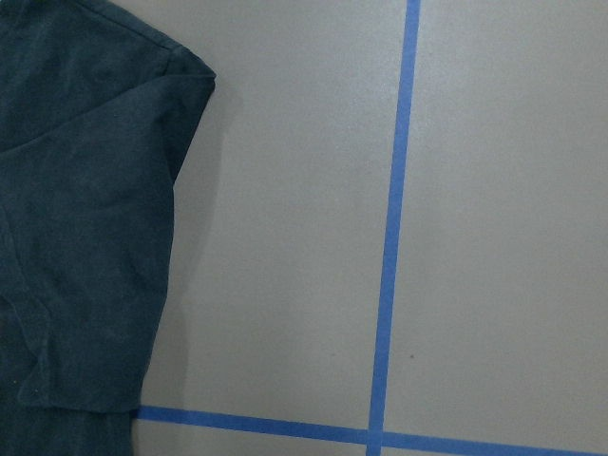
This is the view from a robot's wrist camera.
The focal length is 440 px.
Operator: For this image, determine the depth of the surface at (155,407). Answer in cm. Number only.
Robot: 30.1
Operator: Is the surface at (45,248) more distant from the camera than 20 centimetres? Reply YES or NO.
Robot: YES.
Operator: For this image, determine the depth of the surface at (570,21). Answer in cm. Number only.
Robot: 32.9
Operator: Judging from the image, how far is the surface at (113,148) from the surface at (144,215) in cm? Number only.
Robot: 5.4
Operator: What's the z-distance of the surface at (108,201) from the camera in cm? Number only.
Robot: 31.1
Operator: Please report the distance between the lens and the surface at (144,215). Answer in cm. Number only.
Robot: 30.7
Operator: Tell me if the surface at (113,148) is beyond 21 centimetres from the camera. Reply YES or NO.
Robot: YES.
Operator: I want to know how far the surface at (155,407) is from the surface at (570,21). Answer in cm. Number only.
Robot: 41.2
